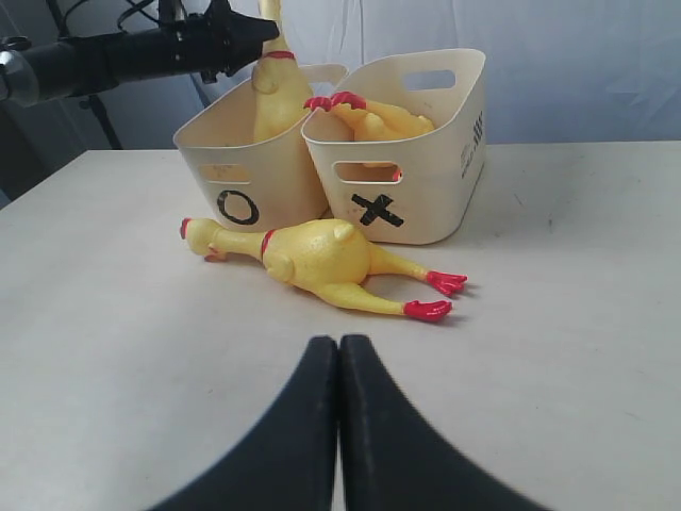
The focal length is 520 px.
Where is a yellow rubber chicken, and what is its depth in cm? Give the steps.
Position in the image: (325, 258)
Endpoints: (310, 291), (335, 220)
Size in the image = sqrt((335 - 310)**2 + (291 - 220)**2) = 75 px
Real size ~ 8.1 cm
Depth = focal length * real size / size in the image = 520 * 8.1 / 75 = 56.2 cm
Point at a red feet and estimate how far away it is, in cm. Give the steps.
Position in the image: (431, 313)
Endpoints: (404, 312), (450, 310)
Size in the image = sqrt((450 - 404)**2 + (312 - 310)**2) = 46 px
Real size ~ 4.4 cm
Depth = focal length * real size / size in the image = 520 * 4.4 / 46 = 49.7 cm
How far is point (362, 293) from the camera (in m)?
0.53
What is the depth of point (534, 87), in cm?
82.0
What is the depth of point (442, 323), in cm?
50.4
